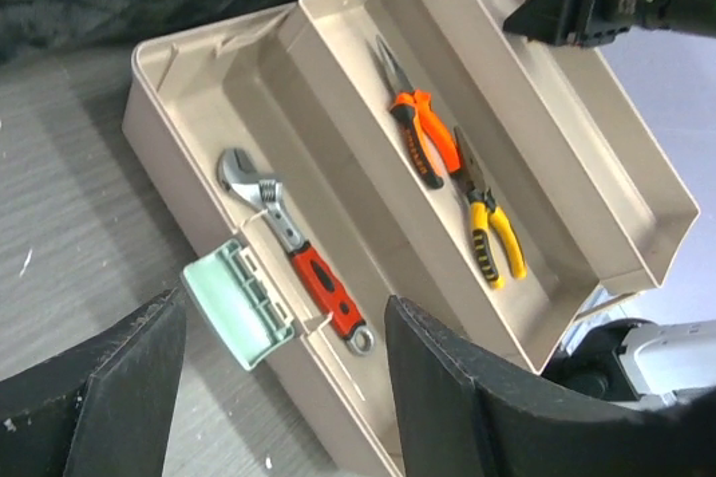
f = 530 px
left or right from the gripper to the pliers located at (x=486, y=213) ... right
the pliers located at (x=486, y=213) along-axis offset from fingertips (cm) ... 26.1
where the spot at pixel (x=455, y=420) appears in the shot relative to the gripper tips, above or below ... below
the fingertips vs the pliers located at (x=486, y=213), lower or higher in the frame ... lower
